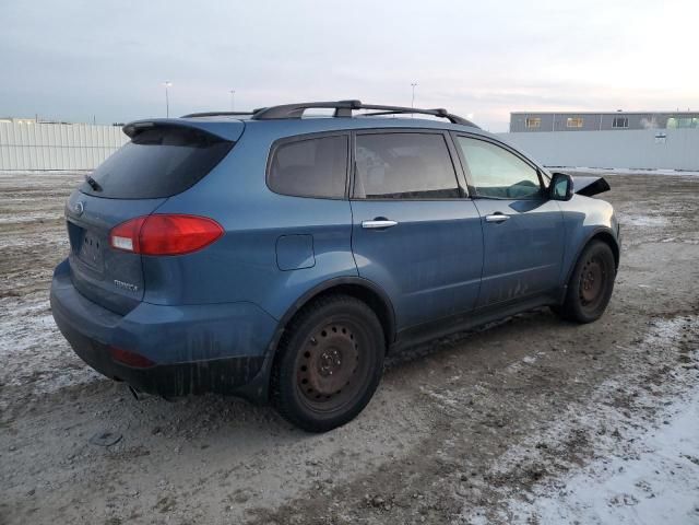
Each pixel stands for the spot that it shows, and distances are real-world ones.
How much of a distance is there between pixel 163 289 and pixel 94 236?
64 cm

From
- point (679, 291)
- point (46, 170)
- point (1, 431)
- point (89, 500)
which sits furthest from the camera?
point (46, 170)

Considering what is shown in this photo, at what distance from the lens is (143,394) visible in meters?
3.51

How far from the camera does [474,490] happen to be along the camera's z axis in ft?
8.68

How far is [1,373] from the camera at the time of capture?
3.81 metres

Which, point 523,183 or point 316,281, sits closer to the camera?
point 316,281

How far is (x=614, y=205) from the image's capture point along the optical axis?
567 inches

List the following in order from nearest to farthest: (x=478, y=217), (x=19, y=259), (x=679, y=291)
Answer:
(x=478, y=217), (x=679, y=291), (x=19, y=259)

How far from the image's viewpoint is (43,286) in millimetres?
6055

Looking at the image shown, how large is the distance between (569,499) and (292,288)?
1.63m

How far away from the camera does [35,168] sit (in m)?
28.1

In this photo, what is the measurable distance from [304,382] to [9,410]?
72.1 inches

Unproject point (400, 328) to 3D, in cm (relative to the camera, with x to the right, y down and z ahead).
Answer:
(31, 41, 346)

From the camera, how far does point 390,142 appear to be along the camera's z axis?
3496 mm

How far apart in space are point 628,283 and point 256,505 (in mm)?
5397

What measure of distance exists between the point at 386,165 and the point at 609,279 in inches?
112

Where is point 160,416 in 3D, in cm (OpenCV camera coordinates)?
(-114, 92, 336)

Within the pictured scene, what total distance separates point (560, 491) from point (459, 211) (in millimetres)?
1783

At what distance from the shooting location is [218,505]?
2.54 meters

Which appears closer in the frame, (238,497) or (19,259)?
(238,497)

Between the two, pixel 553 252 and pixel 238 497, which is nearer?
pixel 238 497

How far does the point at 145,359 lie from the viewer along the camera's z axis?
2.55 meters

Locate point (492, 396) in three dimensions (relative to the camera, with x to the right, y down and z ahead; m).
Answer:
(0.92, 0.86, 3.61)
